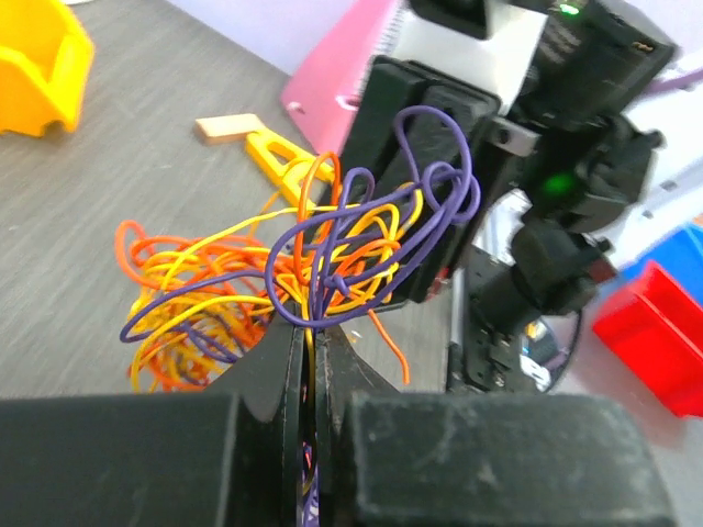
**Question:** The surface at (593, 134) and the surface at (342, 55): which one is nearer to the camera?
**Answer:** surface at (593, 134)

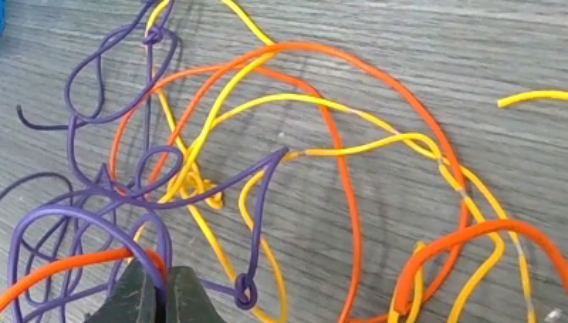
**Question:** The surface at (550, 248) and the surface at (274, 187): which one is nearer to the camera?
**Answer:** surface at (550, 248)

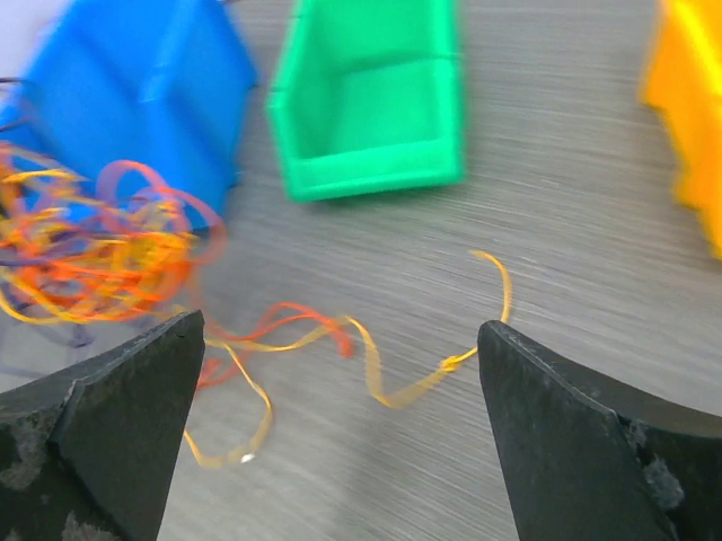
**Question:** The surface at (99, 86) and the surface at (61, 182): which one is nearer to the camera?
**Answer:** surface at (61, 182)

